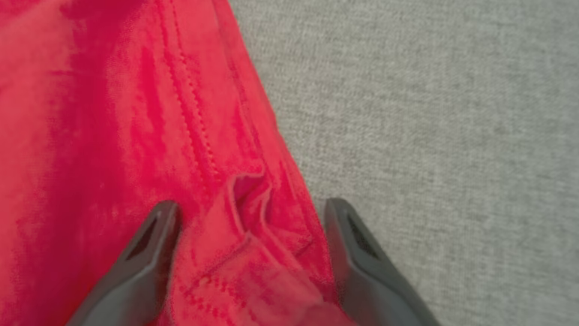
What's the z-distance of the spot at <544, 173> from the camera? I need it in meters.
~0.103 m
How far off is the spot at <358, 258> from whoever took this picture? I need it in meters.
~0.080 m
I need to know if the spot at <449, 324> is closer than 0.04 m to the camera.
No
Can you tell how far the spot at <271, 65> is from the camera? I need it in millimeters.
~114 mm
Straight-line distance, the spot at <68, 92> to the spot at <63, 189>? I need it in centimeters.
~2.8 cm
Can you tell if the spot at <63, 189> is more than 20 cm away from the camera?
No
